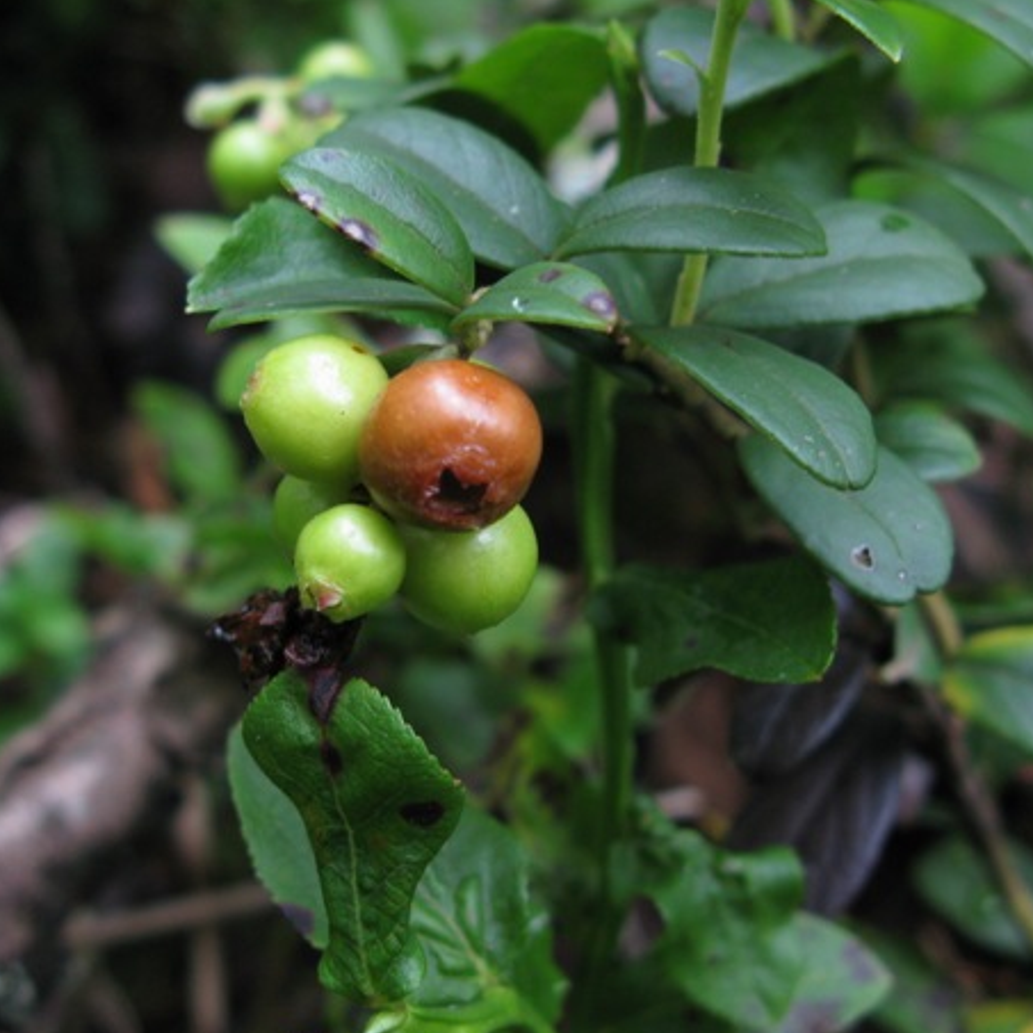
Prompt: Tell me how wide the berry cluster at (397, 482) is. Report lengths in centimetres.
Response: 1.5 cm

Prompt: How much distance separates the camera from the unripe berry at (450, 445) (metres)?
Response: 0.084 m

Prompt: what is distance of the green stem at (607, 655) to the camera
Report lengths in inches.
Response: 4.2 in

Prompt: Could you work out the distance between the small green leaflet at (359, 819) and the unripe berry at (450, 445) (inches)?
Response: 0.7 in

